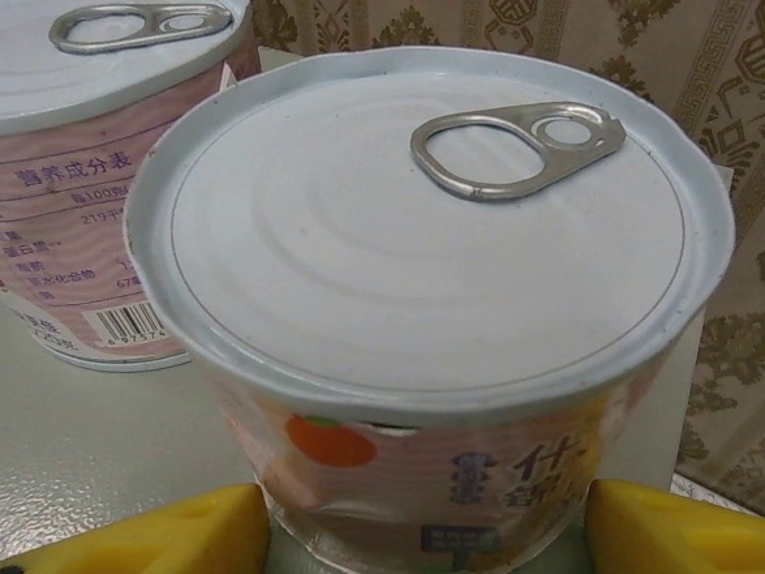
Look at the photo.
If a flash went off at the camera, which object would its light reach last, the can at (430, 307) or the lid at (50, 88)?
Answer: the lid
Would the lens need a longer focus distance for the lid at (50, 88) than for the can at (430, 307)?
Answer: yes
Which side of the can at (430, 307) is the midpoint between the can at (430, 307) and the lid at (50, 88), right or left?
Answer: left
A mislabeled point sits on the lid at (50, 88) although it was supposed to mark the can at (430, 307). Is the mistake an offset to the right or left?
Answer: left
